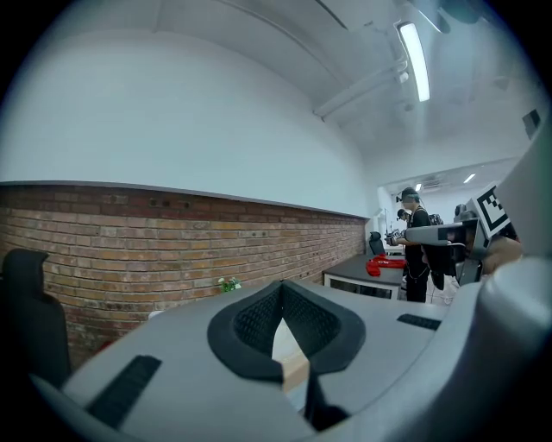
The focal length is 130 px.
Measure the straight-line distance from the spot at pixel (345, 203) to the spot at pixel (322, 152). Measure in feet. Just the number.
=> 2.4
Compute the depth of the spot at pixel (295, 176) in camera coordinates. Measure in feet. Just the number.
=> 3.5
Compute the depth of the spot at pixel (300, 272) in camera coordinates. Measure in feet. Just the number.
=> 3.9
I'd like to know how much farther the spot at pixel (302, 99) is than the spot at pixel (166, 161) from where the camera is. Measure in feet. Just the number.
=> 2.7
Find out if the spot at pixel (322, 152) is farther than 2 feet from the camera
=> Yes
Range to the spot at pixel (296, 255)? Measure in feet. Just the number.
=> 3.9
In this picture, how far from the camera is the spot at pixel (345, 203)? Measure in feet. Just the number.
=> 5.4
The spot at pixel (300, 272) to the spot at pixel (295, 176), how far? Measure in feet. Just the number.
=> 2.9
